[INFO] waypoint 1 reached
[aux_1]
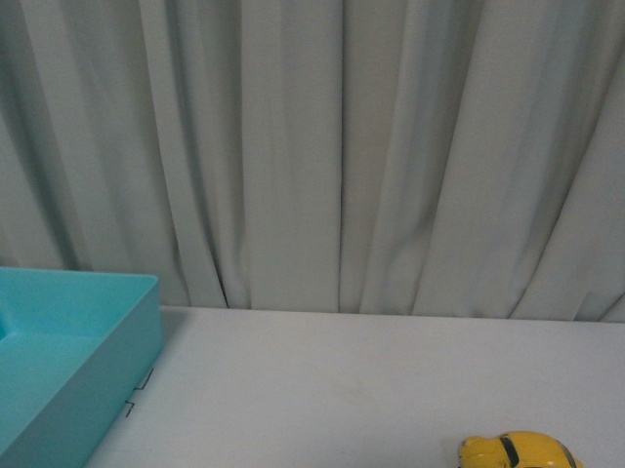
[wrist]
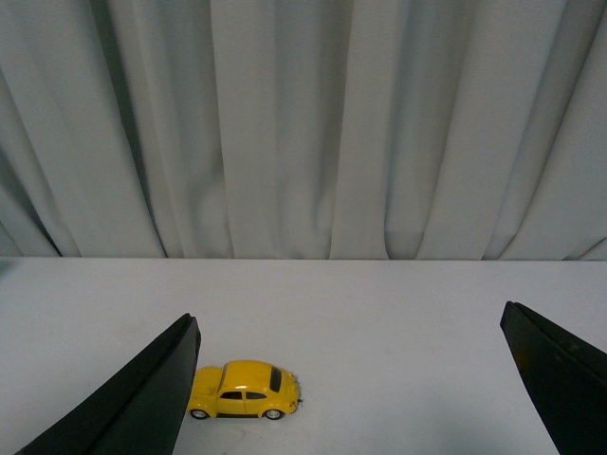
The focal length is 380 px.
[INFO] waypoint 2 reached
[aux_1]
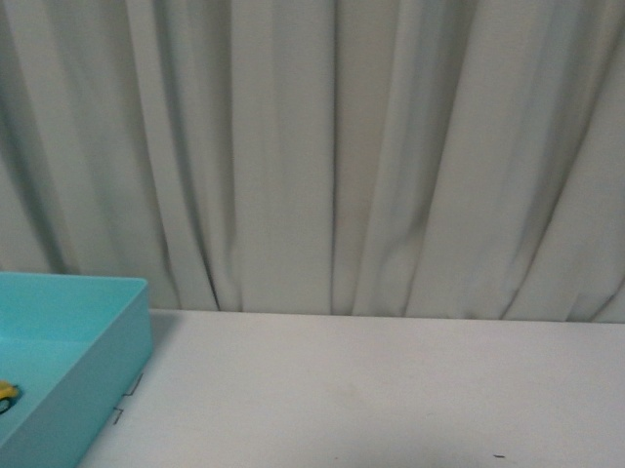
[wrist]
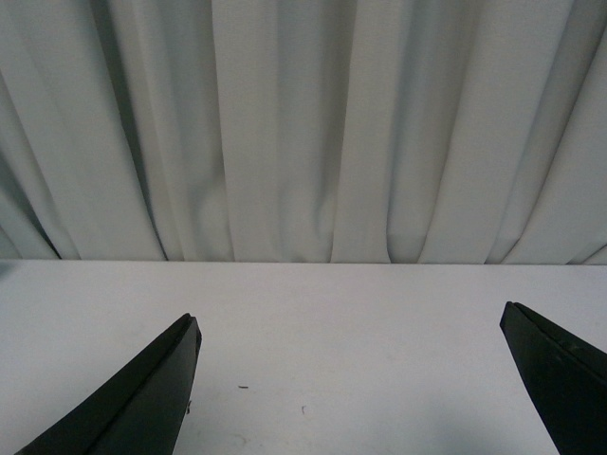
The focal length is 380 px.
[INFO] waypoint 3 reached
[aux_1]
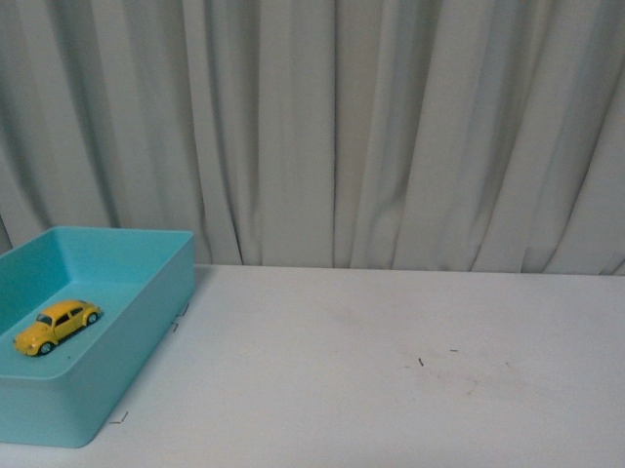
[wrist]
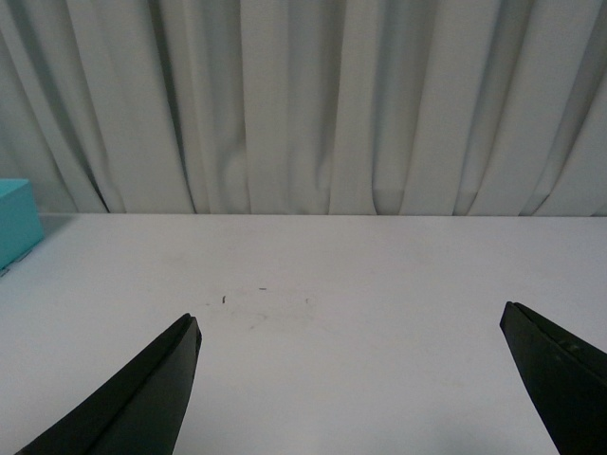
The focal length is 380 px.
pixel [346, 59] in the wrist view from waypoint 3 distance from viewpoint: 51.2 cm
